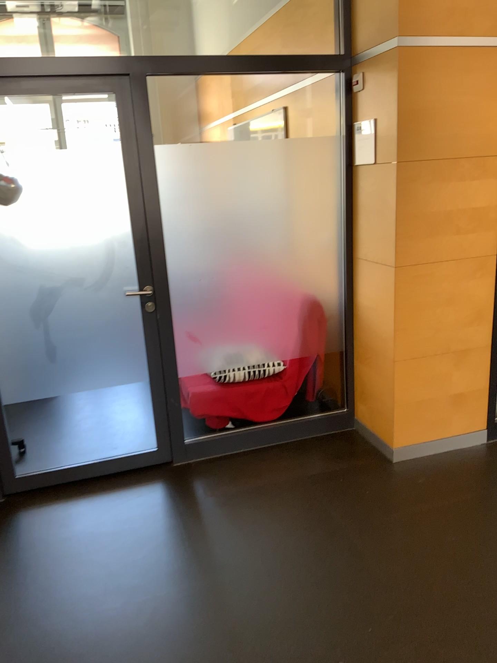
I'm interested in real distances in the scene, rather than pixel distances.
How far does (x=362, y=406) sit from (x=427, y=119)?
1623 millimetres

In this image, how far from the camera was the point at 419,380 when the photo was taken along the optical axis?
2.96 meters

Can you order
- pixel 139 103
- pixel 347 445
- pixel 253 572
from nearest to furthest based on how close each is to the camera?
pixel 253 572, pixel 139 103, pixel 347 445

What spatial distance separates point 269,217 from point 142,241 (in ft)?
2.29

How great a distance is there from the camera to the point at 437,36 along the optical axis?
2.54 meters

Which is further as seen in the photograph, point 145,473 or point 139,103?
point 145,473

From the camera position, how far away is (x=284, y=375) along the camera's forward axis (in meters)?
3.32

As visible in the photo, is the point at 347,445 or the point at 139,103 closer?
the point at 139,103

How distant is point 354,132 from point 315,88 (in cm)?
58

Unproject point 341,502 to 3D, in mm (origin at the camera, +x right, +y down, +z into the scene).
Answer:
(459, 866, 2674)

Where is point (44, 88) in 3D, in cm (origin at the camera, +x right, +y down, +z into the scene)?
(-94, -110, 255)

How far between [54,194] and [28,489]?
1.53 metres

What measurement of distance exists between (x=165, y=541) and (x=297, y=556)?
600 mm

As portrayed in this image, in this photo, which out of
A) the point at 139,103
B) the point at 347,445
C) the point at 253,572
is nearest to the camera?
the point at 253,572

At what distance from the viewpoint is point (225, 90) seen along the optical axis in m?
4.63

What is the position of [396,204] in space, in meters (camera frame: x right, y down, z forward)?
(0.72, -0.58, 2.67)

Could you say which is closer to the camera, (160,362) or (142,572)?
(142,572)

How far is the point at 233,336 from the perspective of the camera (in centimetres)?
311

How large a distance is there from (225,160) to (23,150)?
979 millimetres

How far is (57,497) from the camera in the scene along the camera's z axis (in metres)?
2.88

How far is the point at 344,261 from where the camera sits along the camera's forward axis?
3.22 metres

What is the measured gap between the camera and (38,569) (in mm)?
2332

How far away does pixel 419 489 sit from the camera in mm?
2738
